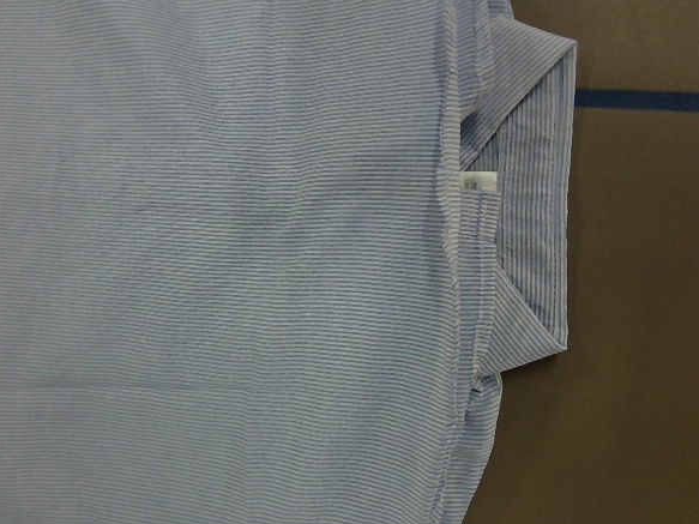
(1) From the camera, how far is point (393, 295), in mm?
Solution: about 306mm
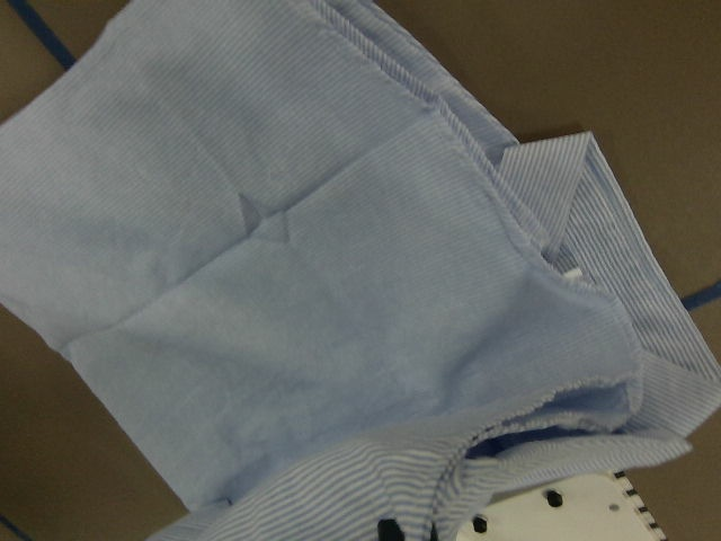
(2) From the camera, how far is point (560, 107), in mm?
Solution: about 264mm
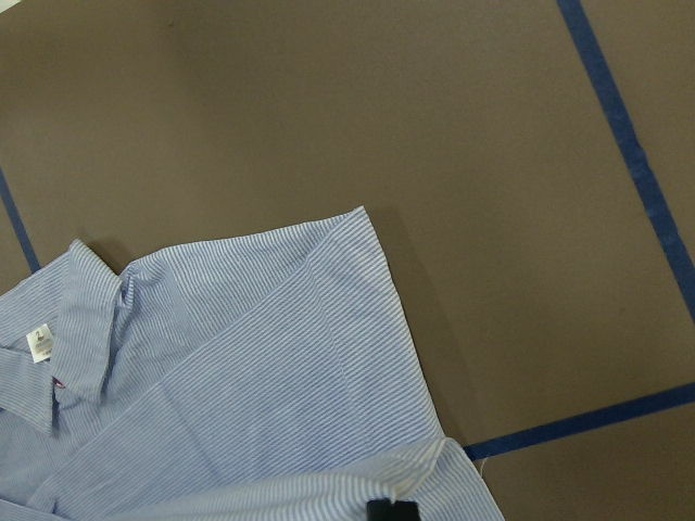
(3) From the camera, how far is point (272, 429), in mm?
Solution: about 330mm
